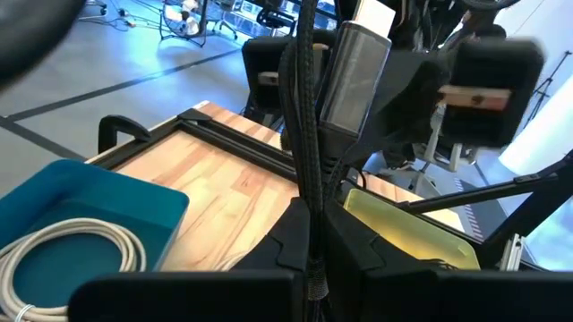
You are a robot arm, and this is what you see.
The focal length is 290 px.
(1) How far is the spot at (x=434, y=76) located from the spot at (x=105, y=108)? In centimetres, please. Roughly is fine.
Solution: 257
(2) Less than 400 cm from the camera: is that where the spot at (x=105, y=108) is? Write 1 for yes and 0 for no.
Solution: 1
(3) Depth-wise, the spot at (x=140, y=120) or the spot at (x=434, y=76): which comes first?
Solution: spot at (x=434, y=76)
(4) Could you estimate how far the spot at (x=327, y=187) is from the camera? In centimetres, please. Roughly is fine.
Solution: 11
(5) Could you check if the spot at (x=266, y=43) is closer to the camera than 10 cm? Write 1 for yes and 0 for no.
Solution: 0
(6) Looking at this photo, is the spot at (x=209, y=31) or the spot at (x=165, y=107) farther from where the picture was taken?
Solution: spot at (x=209, y=31)
